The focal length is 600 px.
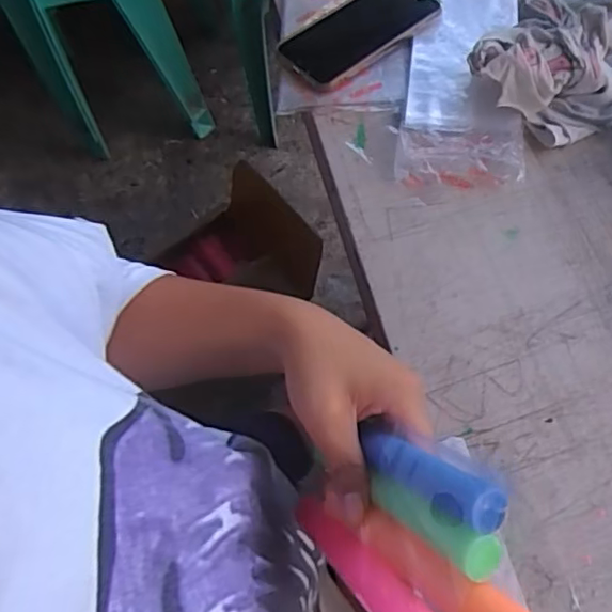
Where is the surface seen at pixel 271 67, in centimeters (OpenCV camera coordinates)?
(-7.4, -61.1, 153.9)

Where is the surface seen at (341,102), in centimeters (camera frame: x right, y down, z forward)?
(3.5, -18.5, 53.3)

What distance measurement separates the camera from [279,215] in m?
1.088

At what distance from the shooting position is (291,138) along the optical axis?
146.4 centimetres

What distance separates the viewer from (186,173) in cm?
147.1

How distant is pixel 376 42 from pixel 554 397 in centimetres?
36.7

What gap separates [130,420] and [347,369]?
107 mm

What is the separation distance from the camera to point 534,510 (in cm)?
36.3

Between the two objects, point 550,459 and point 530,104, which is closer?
point 550,459

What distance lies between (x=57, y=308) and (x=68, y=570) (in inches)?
4.73

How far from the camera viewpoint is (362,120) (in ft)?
1.710

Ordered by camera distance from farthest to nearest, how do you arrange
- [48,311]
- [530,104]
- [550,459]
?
[530,104], [550,459], [48,311]

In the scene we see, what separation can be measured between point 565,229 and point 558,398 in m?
0.138

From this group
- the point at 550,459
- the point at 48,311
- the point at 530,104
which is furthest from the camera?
the point at 530,104

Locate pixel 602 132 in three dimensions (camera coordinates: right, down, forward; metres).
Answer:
(0.259, -0.151, 0.470)

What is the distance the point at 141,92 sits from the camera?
1450mm

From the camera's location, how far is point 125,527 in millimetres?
278

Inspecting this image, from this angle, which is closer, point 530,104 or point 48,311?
point 48,311

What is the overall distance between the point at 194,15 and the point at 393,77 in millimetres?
1315

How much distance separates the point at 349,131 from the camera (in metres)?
0.520

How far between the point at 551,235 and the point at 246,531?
0.292m

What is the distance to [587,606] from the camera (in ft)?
1.099
